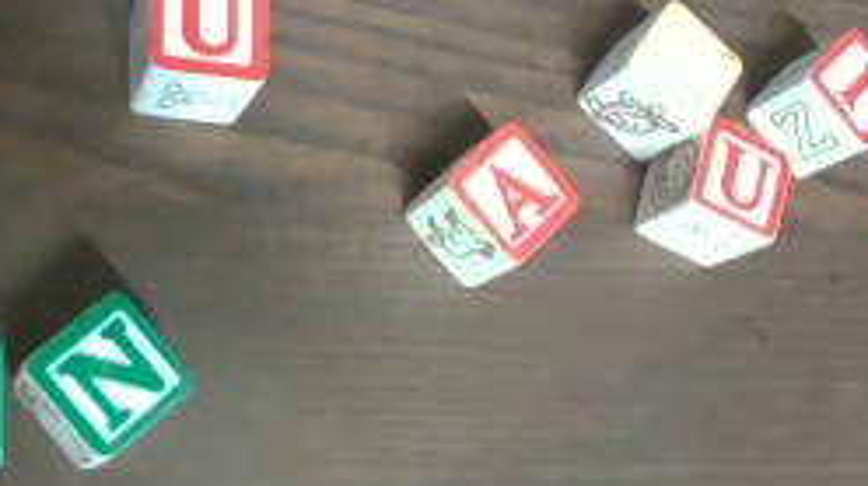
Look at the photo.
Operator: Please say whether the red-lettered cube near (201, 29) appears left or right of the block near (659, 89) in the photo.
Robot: left
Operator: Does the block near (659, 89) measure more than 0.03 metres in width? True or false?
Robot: True.
